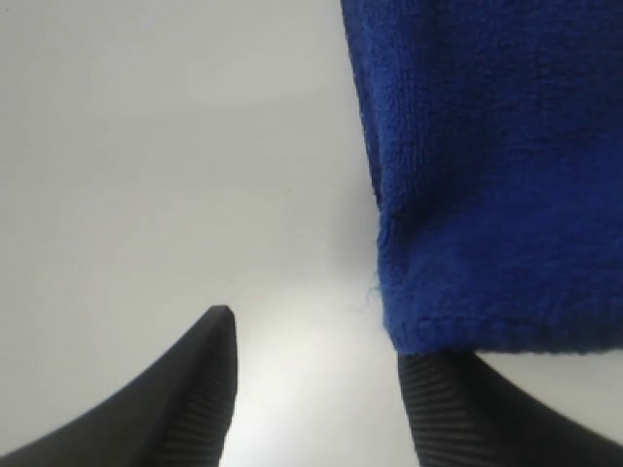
(1) What's the depth of the blue towel near [444, 77] in this frame?
Solution: About 12.7 centimeters
(2) how much to move the arm left or right and up or down so it lines up with the blue towel near [444, 77]
Solution: 3.4 centimeters right, 6.0 centimeters up
